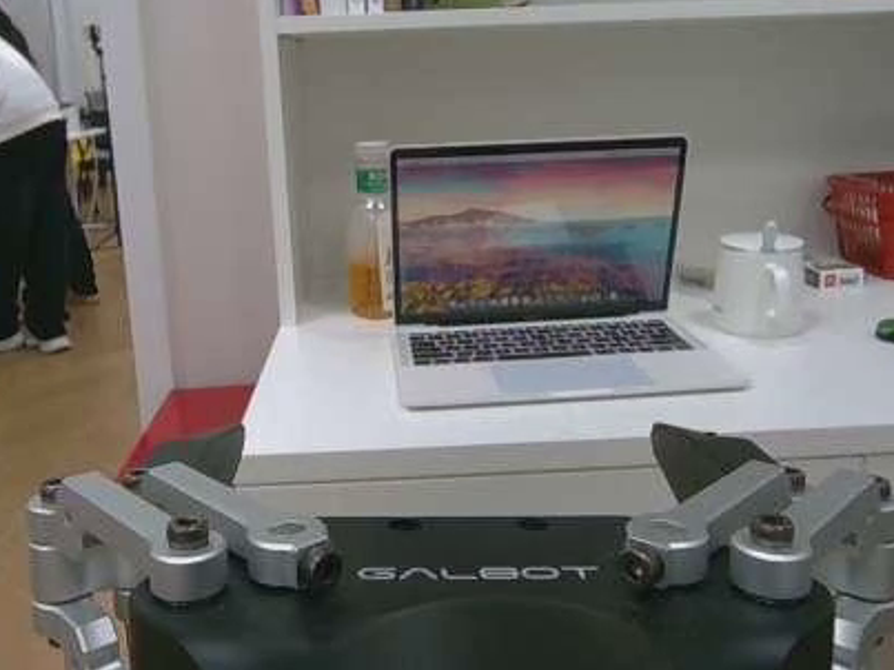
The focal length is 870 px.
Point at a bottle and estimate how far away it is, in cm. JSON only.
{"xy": [369, 229], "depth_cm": 99.1}
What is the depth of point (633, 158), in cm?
87.2
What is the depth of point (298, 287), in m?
1.018
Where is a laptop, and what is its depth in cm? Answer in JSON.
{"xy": [531, 249], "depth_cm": 91.0}
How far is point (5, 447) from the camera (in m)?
2.524
